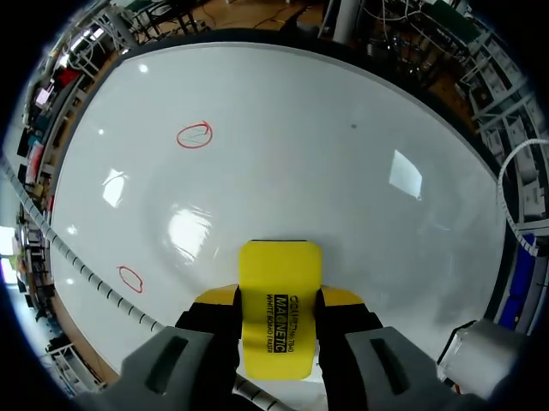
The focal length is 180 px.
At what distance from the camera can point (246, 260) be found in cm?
9.7

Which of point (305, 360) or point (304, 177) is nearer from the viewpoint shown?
point (305, 360)

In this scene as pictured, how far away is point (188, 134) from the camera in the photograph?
14.6 cm

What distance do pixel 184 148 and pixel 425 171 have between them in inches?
9.28

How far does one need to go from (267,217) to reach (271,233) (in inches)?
0.47

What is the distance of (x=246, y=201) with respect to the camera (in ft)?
0.45

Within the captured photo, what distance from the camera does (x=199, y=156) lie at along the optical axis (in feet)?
0.47

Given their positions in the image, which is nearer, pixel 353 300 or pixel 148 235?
pixel 353 300

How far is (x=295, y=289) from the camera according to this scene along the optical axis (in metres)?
0.09

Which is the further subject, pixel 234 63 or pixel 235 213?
pixel 234 63

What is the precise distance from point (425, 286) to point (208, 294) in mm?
189

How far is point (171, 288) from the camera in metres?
0.13

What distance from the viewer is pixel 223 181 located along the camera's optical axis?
13.9 centimetres

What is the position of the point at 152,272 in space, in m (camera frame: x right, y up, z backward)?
(-0.119, -0.059, -0.132)

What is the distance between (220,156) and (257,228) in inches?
2.67

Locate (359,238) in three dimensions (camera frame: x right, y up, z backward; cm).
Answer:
(6.3, -2.3, -13.1)

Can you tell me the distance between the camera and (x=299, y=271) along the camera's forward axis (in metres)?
0.10
